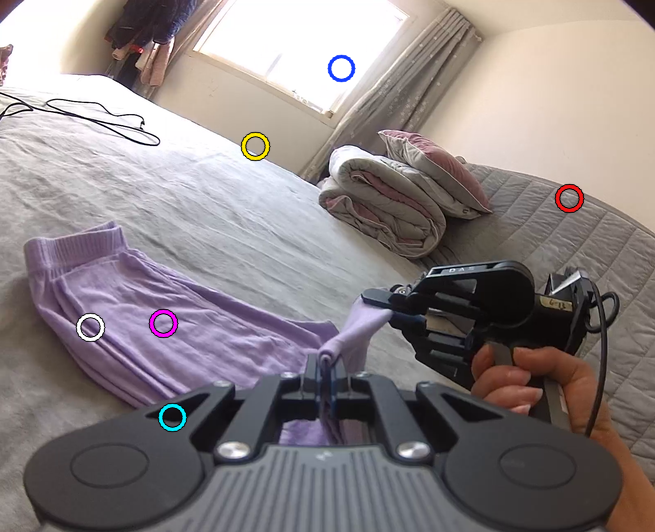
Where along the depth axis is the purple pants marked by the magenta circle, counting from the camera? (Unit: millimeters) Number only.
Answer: 206
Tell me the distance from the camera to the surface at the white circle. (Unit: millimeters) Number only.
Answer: 152
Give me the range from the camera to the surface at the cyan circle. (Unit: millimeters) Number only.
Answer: 68
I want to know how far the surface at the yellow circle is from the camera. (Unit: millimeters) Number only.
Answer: 2391
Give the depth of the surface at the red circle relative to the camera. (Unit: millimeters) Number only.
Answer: 883
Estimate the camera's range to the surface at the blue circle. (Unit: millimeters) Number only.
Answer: 2330
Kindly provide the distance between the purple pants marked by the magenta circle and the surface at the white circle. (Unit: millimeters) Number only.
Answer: 62
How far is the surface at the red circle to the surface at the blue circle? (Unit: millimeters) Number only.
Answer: 2224
